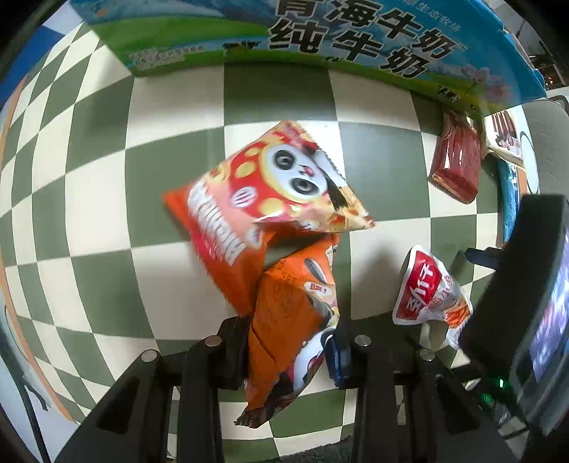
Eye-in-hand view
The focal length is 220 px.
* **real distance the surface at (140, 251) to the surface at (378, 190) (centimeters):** 17
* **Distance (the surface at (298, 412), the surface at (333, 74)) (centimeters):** 28
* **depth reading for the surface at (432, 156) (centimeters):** 14
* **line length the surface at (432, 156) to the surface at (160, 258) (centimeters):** 22
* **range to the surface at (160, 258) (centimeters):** 12
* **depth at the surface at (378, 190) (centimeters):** 14
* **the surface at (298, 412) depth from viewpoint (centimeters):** 15
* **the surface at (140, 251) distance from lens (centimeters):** 12
